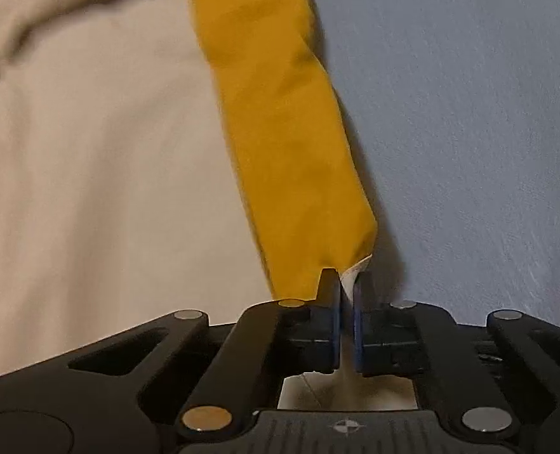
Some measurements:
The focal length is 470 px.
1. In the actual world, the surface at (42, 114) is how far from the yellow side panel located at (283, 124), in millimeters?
184
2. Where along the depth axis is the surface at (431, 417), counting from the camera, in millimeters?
59
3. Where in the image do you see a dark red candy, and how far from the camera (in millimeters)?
dark red candy not found
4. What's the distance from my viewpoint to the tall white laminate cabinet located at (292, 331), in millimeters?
not in frame
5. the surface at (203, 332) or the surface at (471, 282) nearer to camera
surface at (203, 332)
